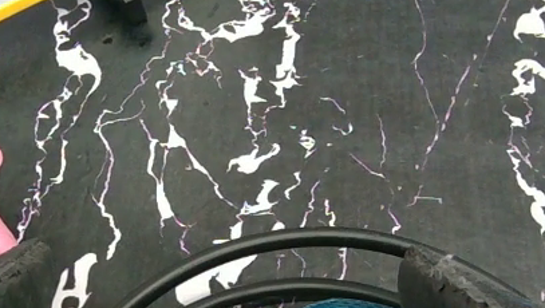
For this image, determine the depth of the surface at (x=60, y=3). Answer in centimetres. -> About 30.1 centimetres
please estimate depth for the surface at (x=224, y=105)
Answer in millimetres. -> About 260 millimetres
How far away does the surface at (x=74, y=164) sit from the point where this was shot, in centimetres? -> About 24.3 centimetres
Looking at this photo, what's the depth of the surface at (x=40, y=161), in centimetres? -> About 24.5 centimetres
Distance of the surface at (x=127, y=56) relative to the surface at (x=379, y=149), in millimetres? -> About 127 millimetres
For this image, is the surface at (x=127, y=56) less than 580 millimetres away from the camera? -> Yes
